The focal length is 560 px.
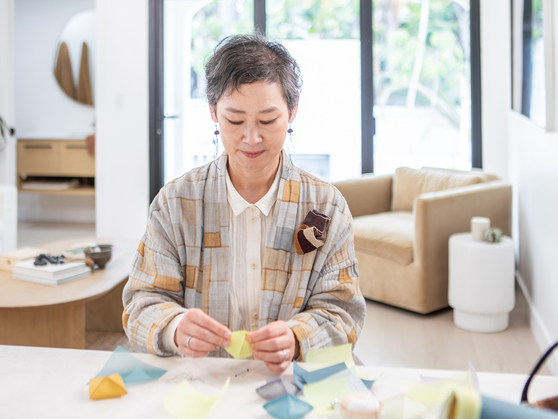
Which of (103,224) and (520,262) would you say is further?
(103,224)

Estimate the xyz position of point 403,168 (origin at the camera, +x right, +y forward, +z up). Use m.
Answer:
(0.91, 4.11, 0.30)

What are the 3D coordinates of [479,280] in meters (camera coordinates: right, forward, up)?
(1.04, 2.92, -0.37)

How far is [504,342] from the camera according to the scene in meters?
2.81

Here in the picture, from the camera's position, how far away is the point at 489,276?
115 inches

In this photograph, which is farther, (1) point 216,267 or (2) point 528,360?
(2) point 528,360

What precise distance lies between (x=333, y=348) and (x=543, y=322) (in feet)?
6.99

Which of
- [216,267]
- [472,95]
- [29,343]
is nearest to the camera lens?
[216,267]

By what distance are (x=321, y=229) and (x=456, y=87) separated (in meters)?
3.88

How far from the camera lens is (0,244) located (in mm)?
3756

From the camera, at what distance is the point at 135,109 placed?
15.9ft

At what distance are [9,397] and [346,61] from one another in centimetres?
435

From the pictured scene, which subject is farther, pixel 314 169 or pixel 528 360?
pixel 314 169

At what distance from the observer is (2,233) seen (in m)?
3.76

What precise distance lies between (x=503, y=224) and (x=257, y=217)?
8.69 ft

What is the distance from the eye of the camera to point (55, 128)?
20.1 ft

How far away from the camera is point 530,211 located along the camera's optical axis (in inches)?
124

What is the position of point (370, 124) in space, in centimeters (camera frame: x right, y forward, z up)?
(77, 478, 73)

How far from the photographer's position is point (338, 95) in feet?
15.8

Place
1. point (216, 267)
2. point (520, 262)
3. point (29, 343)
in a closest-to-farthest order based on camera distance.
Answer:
point (216, 267) < point (29, 343) < point (520, 262)

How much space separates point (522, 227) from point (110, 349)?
2.47 meters

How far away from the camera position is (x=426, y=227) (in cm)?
312

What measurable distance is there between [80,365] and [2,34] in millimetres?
4625
